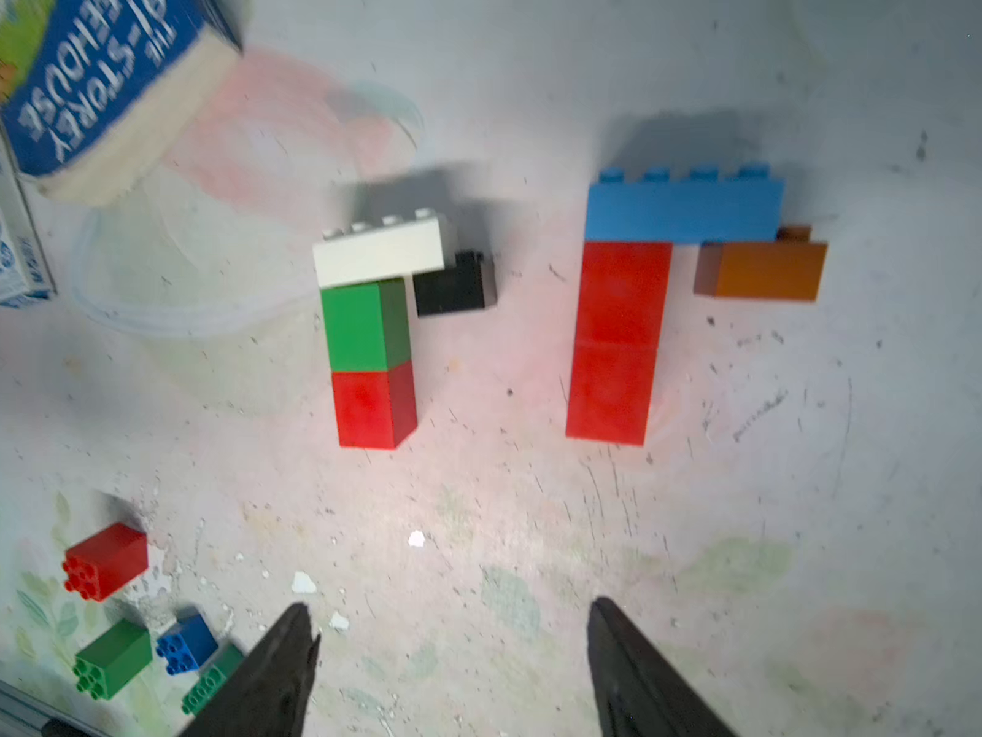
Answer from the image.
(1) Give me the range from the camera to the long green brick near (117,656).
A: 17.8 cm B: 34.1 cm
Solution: B: 34.1 cm
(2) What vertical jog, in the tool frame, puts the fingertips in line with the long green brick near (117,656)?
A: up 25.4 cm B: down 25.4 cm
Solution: B: down 25.4 cm
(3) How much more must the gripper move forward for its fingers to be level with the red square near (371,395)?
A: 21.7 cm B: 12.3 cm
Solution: B: 12.3 cm
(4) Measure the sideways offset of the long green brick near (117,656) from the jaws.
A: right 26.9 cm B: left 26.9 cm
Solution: B: left 26.9 cm
